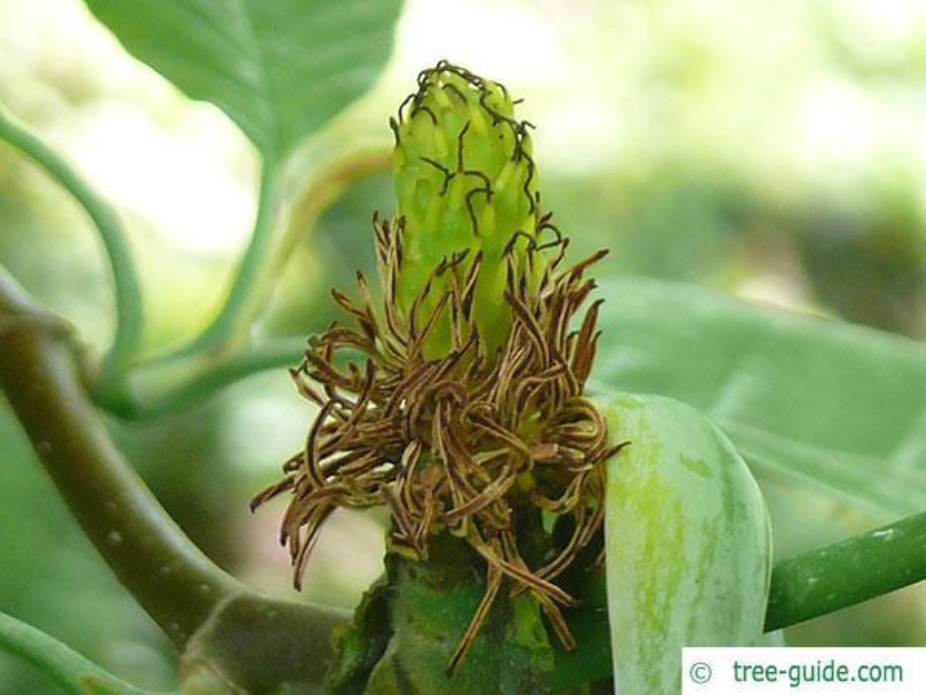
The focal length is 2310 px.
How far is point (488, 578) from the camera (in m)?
0.208
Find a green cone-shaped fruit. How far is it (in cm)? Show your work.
Location: (462, 189)
Endpoints: (443, 352), (459, 68)
Size in pixels = √((459 − 443)² + (352 − 68)²) = 284 px
True size ≈ 2.6 cm
Depth = focal length × true size ÷ size in pixels = 2310 × 2.6 ÷ 284 = 21.1 cm
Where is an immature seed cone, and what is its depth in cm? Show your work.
Location: (460, 365)
Endpoints: (451, 666), (465, 73)
Size in pixels = √((465 − 451)² + (666 − 73)²) = 593 px
True size ≈ 5.4 cm
Depth = focal length × true size ÷ size in pixels = 2310 × 5.4 ÷ 593 = 21.0 cm
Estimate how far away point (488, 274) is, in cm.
21.1
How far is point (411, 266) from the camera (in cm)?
21.2
